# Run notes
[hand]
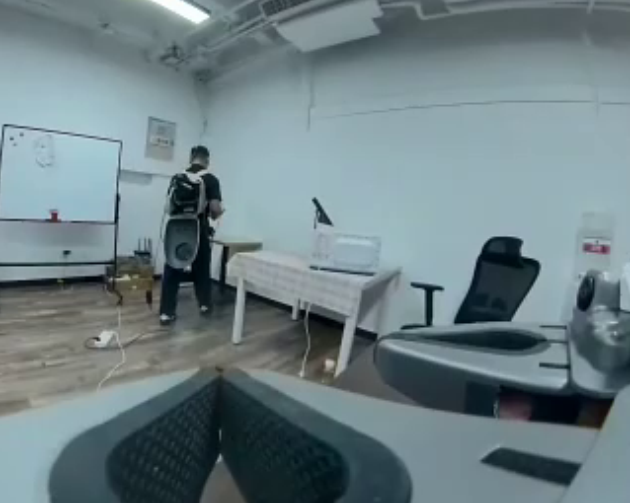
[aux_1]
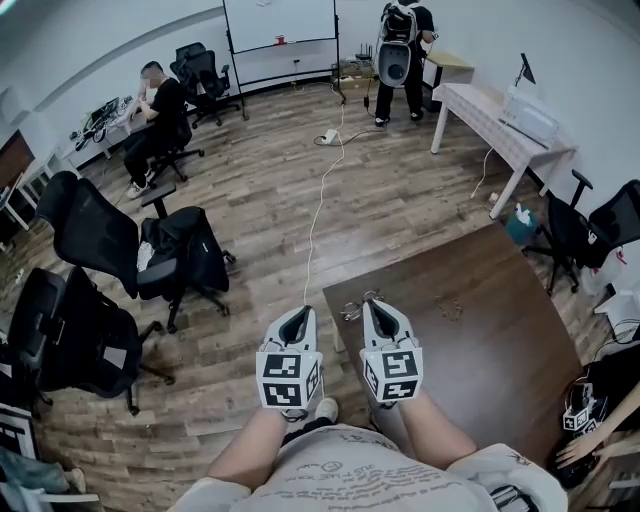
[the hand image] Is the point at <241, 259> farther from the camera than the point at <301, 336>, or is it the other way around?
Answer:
point at <301, 336>
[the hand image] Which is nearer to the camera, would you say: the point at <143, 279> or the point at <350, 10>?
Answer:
point at <350, 10>
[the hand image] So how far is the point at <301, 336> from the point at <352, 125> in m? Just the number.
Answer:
2.10
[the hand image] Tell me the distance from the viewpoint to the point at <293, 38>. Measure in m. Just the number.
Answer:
2.60
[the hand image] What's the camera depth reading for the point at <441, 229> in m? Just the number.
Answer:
2.60
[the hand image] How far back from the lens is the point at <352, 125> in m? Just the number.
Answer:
2.92
